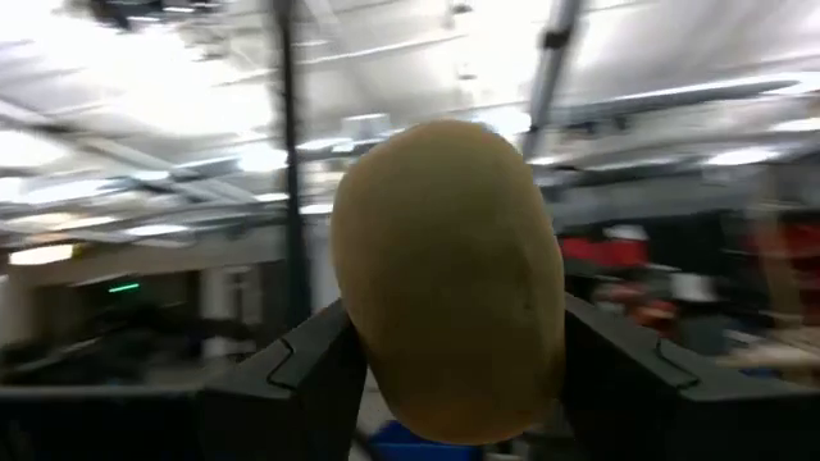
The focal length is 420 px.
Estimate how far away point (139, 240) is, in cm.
488.9
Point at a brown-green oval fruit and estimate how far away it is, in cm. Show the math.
Position in the image: (449, 264)
Edge pixels: (349, 315), (558, 254)
Size in pixels = √((558 − 349)² + (315 − 254)²) = 218 px
Physical size ≈ 4.3 cm
Depth = focal length × physical size / size in pixels = 420 × 4.3 / 218 = 8.3 cm
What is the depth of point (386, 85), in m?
3.326
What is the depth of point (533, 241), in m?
0.077
